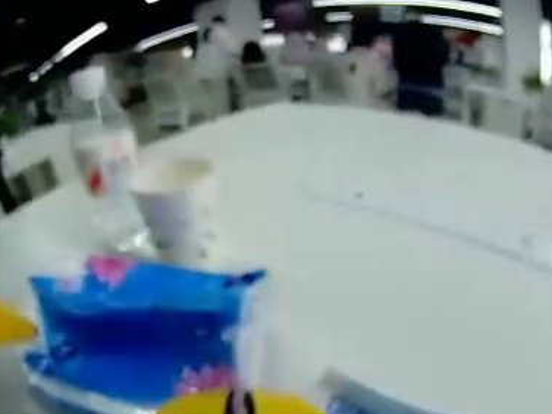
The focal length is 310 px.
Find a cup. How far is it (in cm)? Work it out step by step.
Position in the image: (172, 213)
Opposite edges: (142, 213), (215, 211)
Size in the image = √((215 − 142)² + (213 − 211)²) = 73 px
Real size ≈ 5.3 cm
Depth = focal length × real size / size in the image = 310 × 5.3 / 73 = 22.5 cm
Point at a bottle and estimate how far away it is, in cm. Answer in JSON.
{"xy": [104, 144], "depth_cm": 23.8}
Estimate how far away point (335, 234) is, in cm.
27.3
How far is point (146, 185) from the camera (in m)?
0.239
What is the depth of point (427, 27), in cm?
150.5
